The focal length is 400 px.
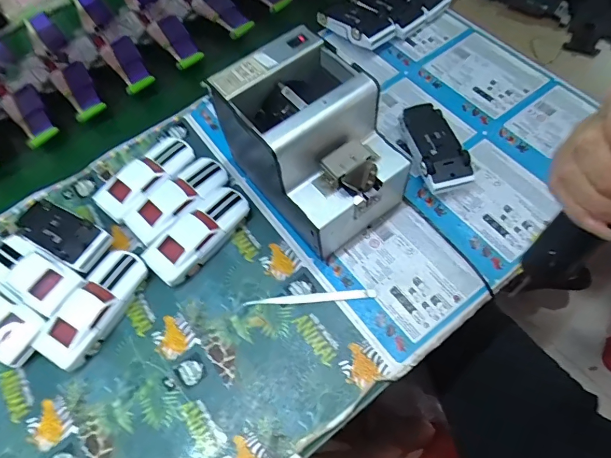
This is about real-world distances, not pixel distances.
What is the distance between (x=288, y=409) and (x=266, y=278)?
0.138m

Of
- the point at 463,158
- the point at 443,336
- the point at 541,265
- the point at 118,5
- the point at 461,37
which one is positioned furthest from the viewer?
the point at 118,5

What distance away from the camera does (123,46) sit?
634mm

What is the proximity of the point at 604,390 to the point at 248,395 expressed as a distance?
107.9cm

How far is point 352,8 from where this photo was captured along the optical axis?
0.614m

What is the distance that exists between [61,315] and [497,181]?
20.06 inches

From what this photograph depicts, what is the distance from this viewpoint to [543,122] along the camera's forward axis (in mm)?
508

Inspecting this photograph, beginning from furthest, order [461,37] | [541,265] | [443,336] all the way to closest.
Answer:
[461,37], [443,336], [541,265]

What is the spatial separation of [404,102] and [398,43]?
117mm

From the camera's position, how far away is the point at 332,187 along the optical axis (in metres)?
0.401

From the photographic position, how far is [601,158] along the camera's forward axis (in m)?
0.223

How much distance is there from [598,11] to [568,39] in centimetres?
4.9

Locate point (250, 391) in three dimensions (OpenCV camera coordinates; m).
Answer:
(-0.055, 0.162, 0.398)

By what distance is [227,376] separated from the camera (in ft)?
1.336

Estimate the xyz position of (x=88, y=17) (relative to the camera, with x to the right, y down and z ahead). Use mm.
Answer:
(-356, -346, 655)

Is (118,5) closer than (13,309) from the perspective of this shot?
No

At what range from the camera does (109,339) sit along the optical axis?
0.432 m

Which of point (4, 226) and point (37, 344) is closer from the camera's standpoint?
point (37, 344)

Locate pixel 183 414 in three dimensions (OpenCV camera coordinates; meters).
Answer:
(-0.120, 0.183, 0.394)

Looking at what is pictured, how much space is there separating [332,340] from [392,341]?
6.1cm

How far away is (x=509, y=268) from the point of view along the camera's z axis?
42.9cm

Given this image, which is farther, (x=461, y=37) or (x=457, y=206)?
(x=461, y=37)

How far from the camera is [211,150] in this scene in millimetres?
552
